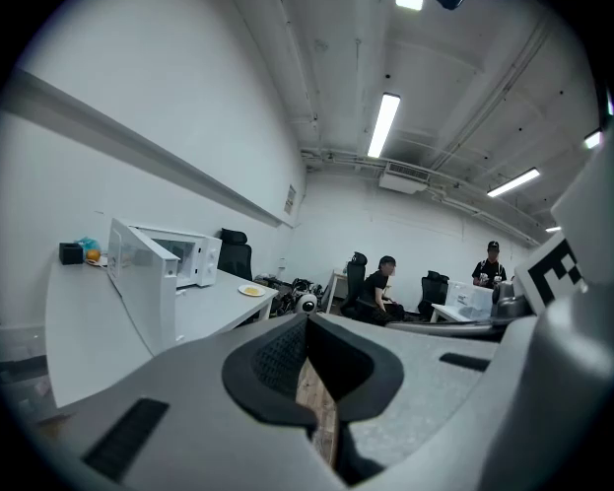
> what's the real distance the plate near column 251, row 292 to the surface at column 395, row 196
Roughly is fine. Use a full sentence.
The straight-line distance between the plate near column 251, row 292 and the surface at column 395, row 196 is 12 ft.
> Estimate the distance that separates the surface at column 274, row 309 and the microwave near column 181, row 252. Roughly is fine. Use a full sentence.
Between the surface at column 274, row 309 and the microwave near column 181, row 252, the distance is 3 ft.
> How far does the camera sit from the surface at column 274, row 309? Roughly is fine. Use a full sentence.
In camera coordinates, the surface at column 274, row 309 has a depth of 4 ft.
> nearer the camera? the microwave near column 181, row 252 or the plate near column 251, row 292
Use a full sentence.
In the comparison between the microwave near column 181, row 252 and the plate near column 251, row 292, the closer to the camera is the microwave.
> Less than 20 ft from the camera: is that where the surface at column 418, row 271 is? True or false?
true
> Next: depth of the surface at column 395, row 196 minus depth of the surface at column 213, row 146. Roughly is fine. Use a full sentence.
Subtracting the depth of the surface at column 213, row 146 from that of the surface at column 395, row 196 gives 7 ft.
> How much extra distance from the camera does the surface at column 425, row 193 have compared with the surface at column 414, row 180? Roughly is fine. Use a full sentence.
The surface at column 425, row 193 is farther from the camera than the surface at column 414, row 180 by 2 ft.
> Guess how far the surface at column 218, row 212 is from the lens. Roughly is fine. Use a full sentence.
The camera sees the surface at column 218, row 212 at a depth of 5 ft.
